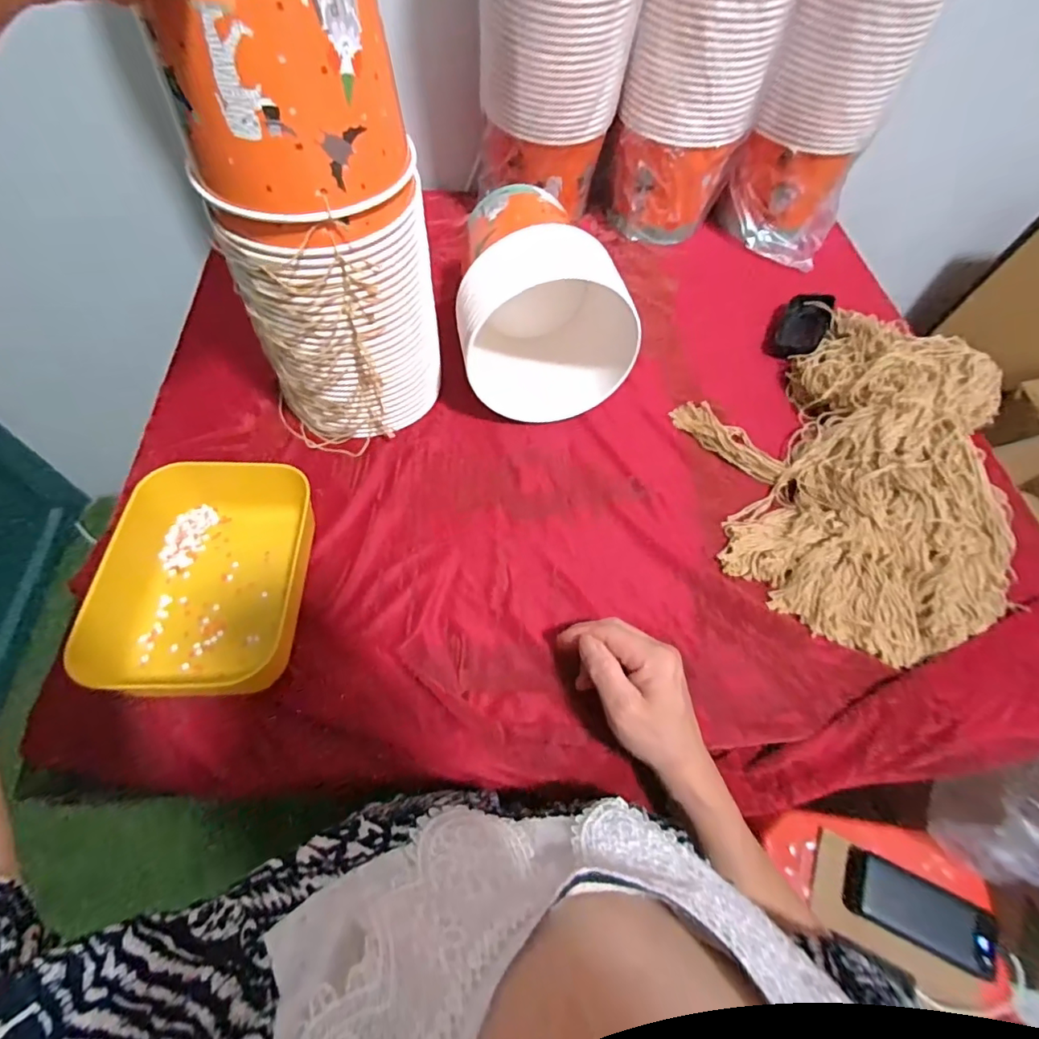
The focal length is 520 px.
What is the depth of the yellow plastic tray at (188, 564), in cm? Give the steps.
Opposite edges: (76, 613), (299, 613)
Actual size across the view ≈ 18.5 cm
Size in pixels = 299 − 76 = 223 px
Depth = focal length × actual size / size in pixels = 520 × 18.5 / 223 = 43.1 cm
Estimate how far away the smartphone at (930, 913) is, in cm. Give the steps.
Opposite edges: (845, 873), (997, 953)
Actual size across the view ≈ 21.1 cm
Size in pixels = √((997 − 845)² + (953 − 873)²) = 172 px
Depth = focal length × actual size / size in pixels = 520 × 21.1 / 172 = 63.8 cm
